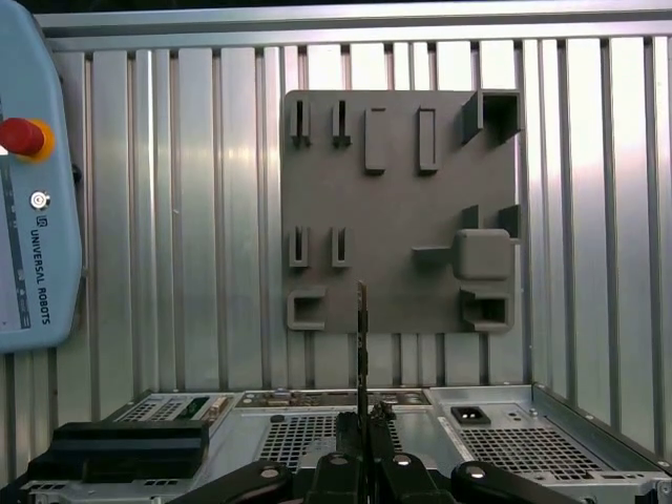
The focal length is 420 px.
**Camera distance of the teach pendant located at [32, 210]?**
Around 34.0 cm

**How far is it from the tray located at [399, 201] over to the teach pendant located at [32, 210]?**
Around 30.9 cm

**How far is the tray located at [399, 201] from me, looking through this camera?**
Around 36.9 cm

**Checking: how far is point [184, 99] from my camera right now?**
Around 37.7 cm

**Find the depth of point [116, 111].**
Around 37.6 cm

